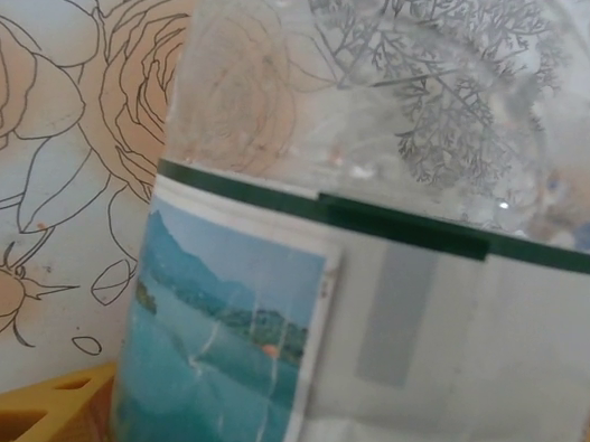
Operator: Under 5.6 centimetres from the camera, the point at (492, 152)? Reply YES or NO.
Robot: NO
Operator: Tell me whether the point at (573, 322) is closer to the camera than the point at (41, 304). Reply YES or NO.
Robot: YES
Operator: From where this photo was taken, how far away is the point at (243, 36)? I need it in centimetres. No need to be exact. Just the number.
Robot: 8
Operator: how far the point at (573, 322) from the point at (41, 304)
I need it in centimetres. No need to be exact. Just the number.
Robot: 9
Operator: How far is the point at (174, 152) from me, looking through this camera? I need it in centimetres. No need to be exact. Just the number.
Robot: 9
